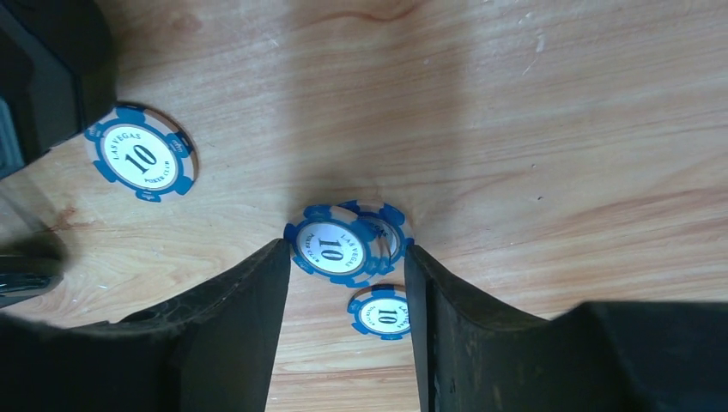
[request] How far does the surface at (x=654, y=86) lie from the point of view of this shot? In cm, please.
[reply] 11.0
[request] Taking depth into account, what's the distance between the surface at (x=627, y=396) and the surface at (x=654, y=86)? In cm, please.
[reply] 11.6
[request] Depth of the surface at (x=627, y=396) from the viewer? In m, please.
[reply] 0.029
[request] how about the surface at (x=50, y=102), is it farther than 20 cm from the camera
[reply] Nope
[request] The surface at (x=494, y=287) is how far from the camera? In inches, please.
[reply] 6.6
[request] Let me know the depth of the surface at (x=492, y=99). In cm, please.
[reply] 11.6
